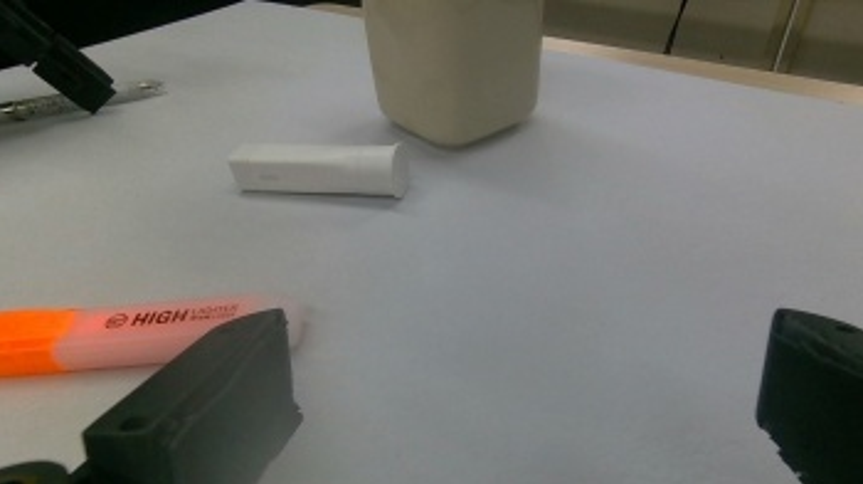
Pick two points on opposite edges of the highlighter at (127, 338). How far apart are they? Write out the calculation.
Real span ≈ 2.0 cm
Opposite edges: (126, 308), (129, 365)
Apparent span = √((129 - 126)² + (365 - 308)²) = 57 px
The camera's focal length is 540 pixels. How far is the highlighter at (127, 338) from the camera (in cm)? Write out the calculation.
Depth = focal length · real span / apparent span = 540 · 2.0 / 57 = 18.9 cm
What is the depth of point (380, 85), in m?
0.315
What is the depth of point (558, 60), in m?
0.417
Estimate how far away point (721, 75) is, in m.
0.443
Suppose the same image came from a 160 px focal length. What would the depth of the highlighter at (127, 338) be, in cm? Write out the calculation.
Depth = focal length · real span / apparent span = 160 · 2.0 / 57 = 5.6 cm
